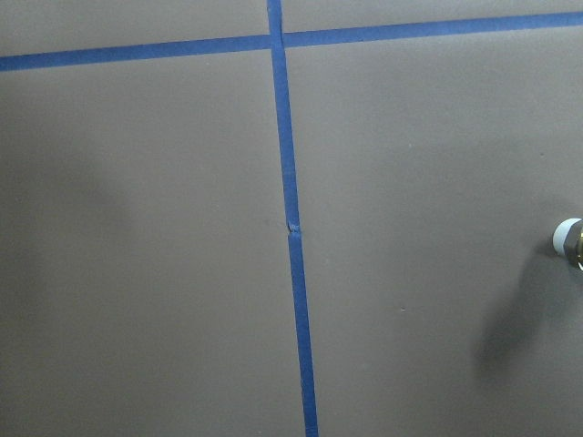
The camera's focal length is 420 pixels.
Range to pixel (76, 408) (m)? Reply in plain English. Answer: Measured from the camera, pixel (76, 408) is 0.318 m away.
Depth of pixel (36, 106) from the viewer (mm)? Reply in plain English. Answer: From the lens, pixel (36, 106) is about 296 mm away.
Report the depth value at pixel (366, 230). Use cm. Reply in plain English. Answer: The range from the camera to pixel (366, 230) is 31.5 cm.
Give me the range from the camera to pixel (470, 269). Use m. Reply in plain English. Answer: The z-distance from the camera to pixel (470, 269) is 0.322 m.
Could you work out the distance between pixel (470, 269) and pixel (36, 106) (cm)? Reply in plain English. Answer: The direct distance between pixel (470, 269) and pixel (36, 106) works out to 33.7 cm.
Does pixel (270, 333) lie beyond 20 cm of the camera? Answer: Yes
